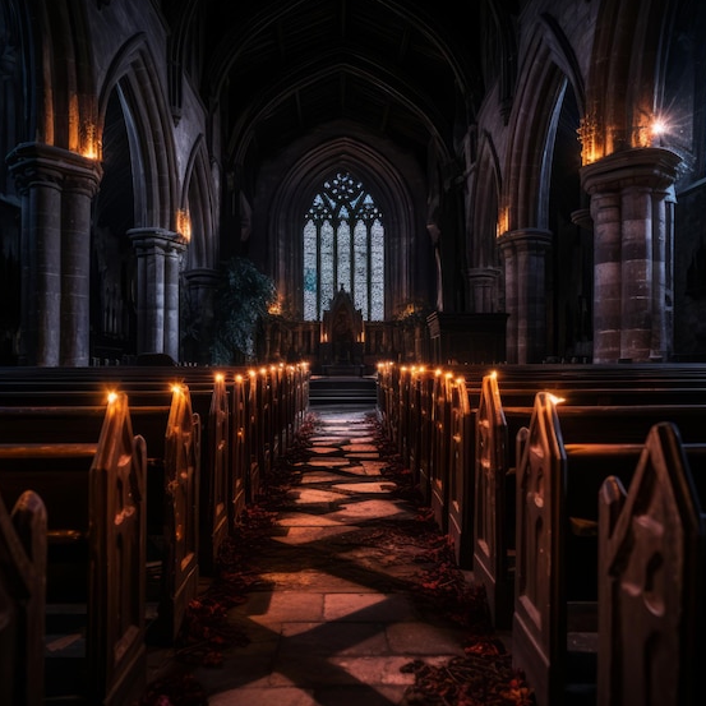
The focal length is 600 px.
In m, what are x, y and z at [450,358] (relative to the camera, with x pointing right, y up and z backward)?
(2.02, -0.10, -12.52)

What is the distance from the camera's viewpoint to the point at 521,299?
13.3 m

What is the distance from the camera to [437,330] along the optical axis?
511 inches

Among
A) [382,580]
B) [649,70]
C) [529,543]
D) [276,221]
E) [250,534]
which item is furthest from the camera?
[276,221]

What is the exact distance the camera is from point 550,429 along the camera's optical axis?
5.99ft

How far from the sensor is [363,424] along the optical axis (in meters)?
10.5

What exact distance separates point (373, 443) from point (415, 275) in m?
17.0

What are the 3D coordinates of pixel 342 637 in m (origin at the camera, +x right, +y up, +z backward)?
(-0.04, -1.15, -2.44)

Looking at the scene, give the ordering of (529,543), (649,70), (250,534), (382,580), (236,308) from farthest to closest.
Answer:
(236,308)
(649,70)
(250,534)
(382,580)
(529,543)

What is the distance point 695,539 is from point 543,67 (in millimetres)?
12809

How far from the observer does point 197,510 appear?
113 inches

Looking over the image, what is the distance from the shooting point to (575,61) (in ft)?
32.5

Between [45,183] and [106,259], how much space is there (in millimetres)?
15793

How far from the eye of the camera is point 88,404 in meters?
2.94

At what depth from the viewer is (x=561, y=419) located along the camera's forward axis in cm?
231

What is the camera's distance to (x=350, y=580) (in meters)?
3.10

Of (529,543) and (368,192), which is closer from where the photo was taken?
(529,543)

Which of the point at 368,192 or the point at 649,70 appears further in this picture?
the point at 368,192

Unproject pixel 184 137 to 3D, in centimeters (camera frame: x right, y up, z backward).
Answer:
(-409, 524, -1436)

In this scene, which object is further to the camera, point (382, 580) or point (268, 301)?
point (268, 301)

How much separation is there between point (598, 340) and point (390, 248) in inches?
657

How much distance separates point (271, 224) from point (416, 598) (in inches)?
901

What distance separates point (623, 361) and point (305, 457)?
4775 millimetres
